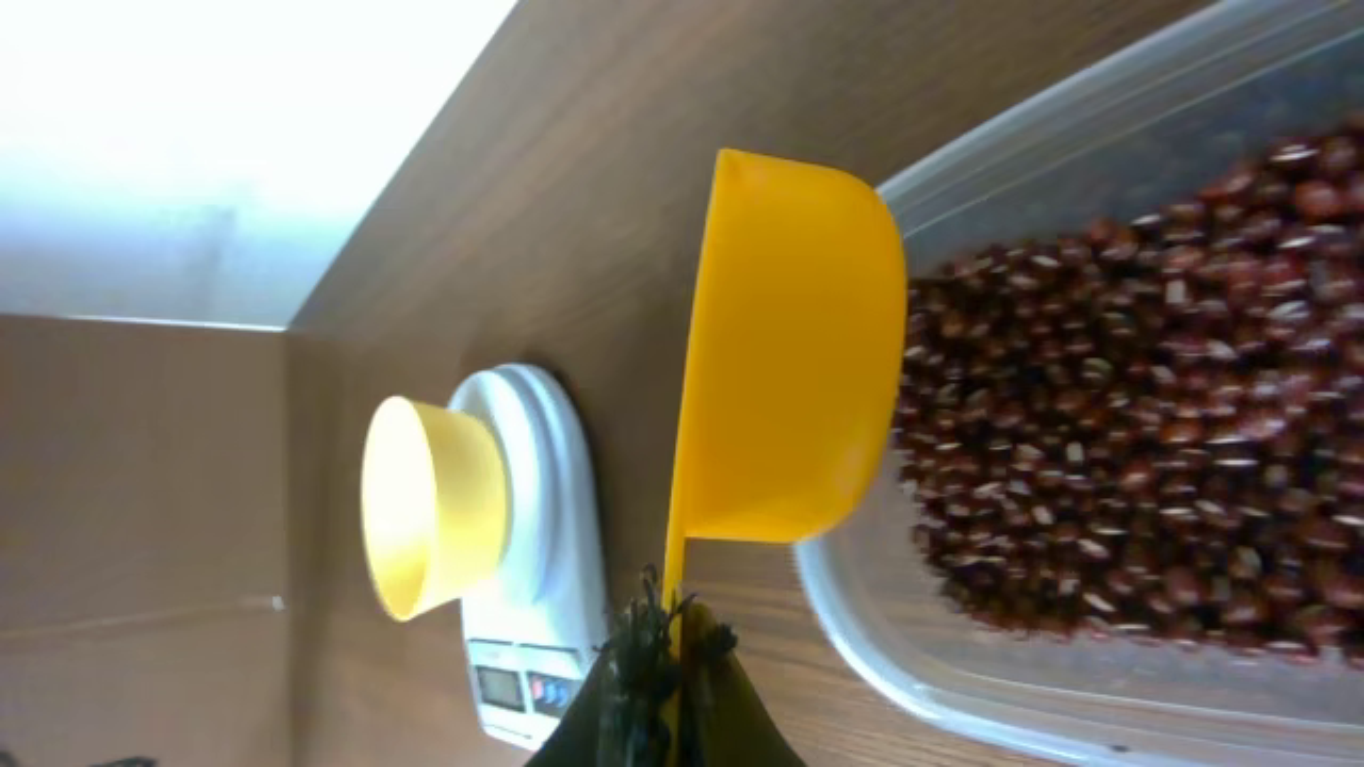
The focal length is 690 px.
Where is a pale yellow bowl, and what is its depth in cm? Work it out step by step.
Pixel: (433, 476)
Edges: (435, 408), (435, 606)
Apparent span = 606 - 408 = 198 px
True span: about 10.0 cm
Depth = focal length * true span / apparent span = 690 * 10.0 / 198 = 34.8 cm
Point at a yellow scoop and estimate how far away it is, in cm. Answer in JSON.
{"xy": [798, 312], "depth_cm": 9.6}
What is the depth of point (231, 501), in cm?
101.0
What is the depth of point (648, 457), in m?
0.341
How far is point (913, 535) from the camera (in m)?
0.177
